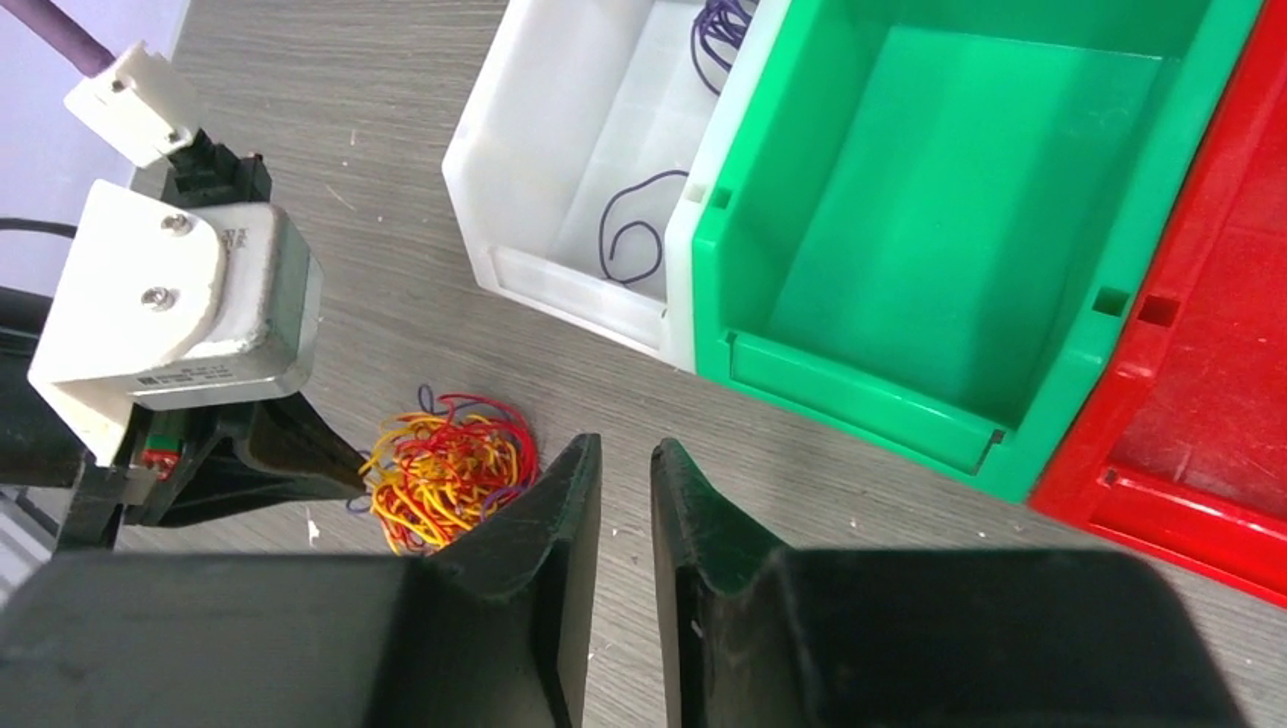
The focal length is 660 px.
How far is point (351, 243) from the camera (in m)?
0.40
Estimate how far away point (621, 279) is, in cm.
31.3
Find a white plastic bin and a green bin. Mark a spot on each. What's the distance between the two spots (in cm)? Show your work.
White plastic bin: at (592, 114), depth ~ 32.2 cm
Green bin: at (962, 150), depth ~ 25.7 cm
Offset across the image ~ 15.5 cm
Depth offset = 32.2 - 25.7 = 6.5 cm
Distance = sqrt(offset across the image**2 + depth offset**2) = sqrt(15.5**2 + 6.5**2) = 16.8 cm
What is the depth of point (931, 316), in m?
0.25
